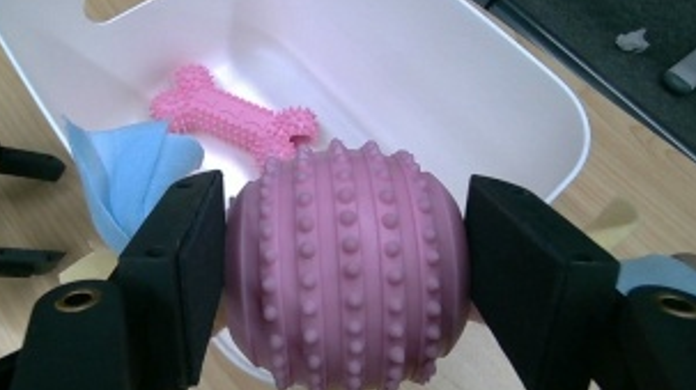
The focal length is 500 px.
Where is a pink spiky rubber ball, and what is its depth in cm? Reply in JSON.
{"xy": [348, 246], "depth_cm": 9.1}
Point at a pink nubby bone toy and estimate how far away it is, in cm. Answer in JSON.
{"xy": [196, 106], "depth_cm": 34.7}
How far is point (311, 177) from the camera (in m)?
0.099
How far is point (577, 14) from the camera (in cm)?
130.2
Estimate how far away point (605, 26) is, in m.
1.286
